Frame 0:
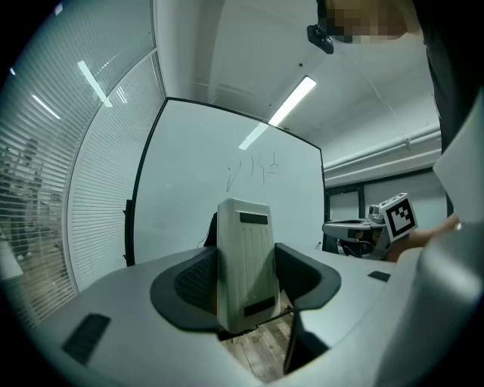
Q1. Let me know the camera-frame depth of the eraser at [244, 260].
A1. 8.0 centimetres

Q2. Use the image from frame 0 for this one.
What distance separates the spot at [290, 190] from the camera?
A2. 69.4 centimetres

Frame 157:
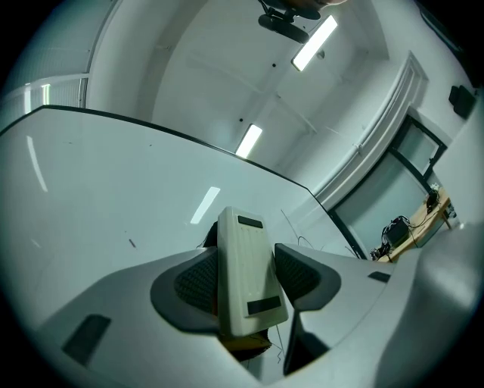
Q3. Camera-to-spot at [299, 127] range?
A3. 201.5 centimetres

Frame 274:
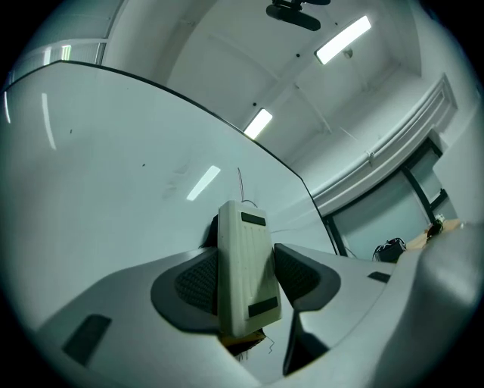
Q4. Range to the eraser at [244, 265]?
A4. 7.5 centimetres

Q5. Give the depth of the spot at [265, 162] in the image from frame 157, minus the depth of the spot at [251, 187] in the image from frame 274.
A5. 232.0 centimetres

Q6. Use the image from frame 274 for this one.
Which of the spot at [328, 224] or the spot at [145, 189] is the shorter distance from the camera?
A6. the spot at [145, 189]

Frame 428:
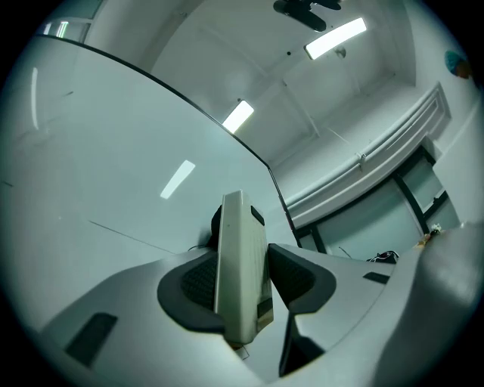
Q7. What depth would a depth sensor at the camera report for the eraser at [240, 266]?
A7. 7.9 centimetres

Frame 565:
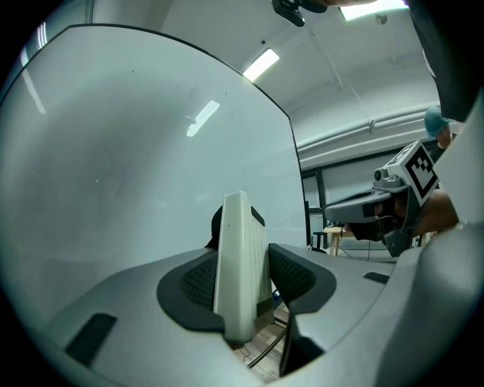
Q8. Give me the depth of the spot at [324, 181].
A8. 215.5 centimetres

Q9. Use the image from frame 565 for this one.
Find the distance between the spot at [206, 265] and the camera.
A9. 6.8 centimetres

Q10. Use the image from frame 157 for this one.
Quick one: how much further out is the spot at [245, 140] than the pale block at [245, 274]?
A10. 141.9 centimetres

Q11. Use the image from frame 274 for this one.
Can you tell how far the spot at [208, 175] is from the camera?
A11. 16.1 centimetres

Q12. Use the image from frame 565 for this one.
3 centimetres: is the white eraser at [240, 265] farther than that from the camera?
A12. yes

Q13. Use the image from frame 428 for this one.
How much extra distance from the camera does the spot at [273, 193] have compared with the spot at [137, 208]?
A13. 26.9 centimetres

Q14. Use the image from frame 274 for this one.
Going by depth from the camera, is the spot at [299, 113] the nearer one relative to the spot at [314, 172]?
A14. yes

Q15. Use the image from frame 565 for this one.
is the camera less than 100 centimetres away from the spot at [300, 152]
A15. no

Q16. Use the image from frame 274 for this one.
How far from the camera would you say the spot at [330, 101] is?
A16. 141.0 centimetres

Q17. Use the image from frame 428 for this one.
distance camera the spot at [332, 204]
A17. 157.7 centimetres

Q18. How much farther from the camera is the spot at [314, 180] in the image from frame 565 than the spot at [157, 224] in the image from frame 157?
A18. 223.0 centimetres

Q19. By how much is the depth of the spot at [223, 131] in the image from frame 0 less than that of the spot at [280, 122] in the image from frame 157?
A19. 131.8 centimetres

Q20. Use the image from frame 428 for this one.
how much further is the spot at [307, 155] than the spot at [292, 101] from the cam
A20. 47.9 centimetres

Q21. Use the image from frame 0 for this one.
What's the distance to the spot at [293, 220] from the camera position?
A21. 67.9 centimetres

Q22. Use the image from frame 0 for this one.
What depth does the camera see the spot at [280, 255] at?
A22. 8.4 centimetres

